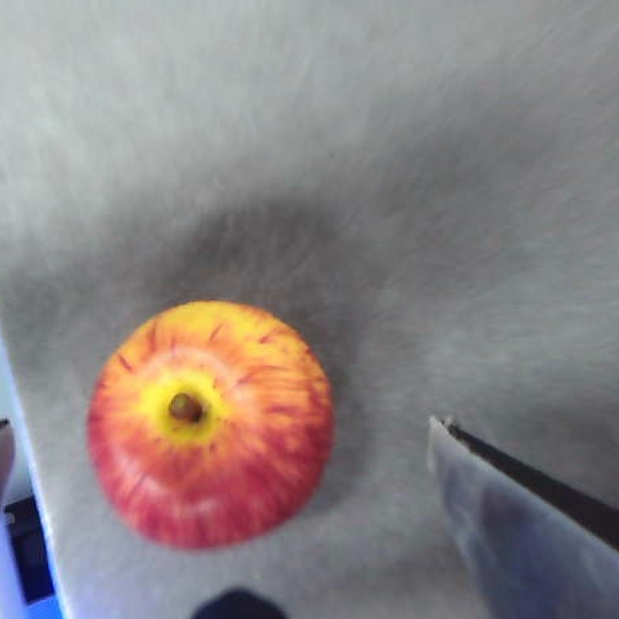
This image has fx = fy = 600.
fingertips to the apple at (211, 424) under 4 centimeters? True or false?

True

